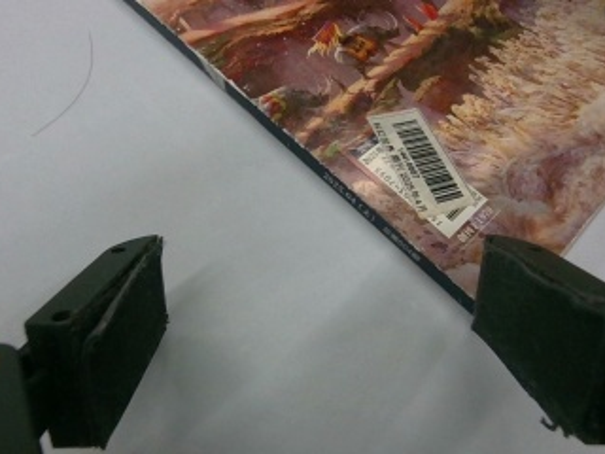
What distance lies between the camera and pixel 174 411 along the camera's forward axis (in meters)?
0.094

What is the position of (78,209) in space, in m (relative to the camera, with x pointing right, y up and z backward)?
(-0.065, 0.005, -0.116)

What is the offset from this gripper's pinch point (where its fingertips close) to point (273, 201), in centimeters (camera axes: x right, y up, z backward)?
(-1.5, 1.5, -1.1)

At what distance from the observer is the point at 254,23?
0.154 meters

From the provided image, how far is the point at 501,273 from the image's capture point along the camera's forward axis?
0.082 m

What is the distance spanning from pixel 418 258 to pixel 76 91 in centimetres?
12.5

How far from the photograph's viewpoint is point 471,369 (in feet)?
0.349

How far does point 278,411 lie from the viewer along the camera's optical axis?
0.097m

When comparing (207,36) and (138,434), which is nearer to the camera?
(138,434)

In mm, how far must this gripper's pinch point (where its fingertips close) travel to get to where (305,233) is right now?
10

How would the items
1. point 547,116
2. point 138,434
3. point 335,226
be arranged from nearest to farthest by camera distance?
point 138,434 → point 335,226 → point 547,116

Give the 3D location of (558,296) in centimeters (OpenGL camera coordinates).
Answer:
(4.2, -1.1, -6.9)

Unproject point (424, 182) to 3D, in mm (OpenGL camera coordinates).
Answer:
(37, 13, -125)

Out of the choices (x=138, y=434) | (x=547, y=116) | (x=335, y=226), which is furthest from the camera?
(x=547, y=116)

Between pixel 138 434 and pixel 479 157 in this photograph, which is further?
pixel 479 157

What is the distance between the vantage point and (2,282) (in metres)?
0.104

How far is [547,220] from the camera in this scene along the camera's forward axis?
0.123 metres

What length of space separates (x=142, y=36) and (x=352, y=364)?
139mm

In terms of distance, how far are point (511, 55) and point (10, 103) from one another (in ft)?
0.596

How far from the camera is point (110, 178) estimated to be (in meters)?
0.122

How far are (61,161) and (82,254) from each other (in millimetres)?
34

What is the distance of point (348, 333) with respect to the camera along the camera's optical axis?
0.352 feet

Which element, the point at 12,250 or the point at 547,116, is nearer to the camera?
the point at 12,250

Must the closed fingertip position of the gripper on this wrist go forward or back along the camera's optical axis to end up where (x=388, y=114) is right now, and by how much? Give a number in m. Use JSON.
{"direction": "forward", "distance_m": 0.024}

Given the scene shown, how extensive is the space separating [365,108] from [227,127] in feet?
0.153

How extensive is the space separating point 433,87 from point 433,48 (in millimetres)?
22

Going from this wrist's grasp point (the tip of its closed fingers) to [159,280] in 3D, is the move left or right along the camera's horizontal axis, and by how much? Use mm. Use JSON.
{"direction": "left", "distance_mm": 36}
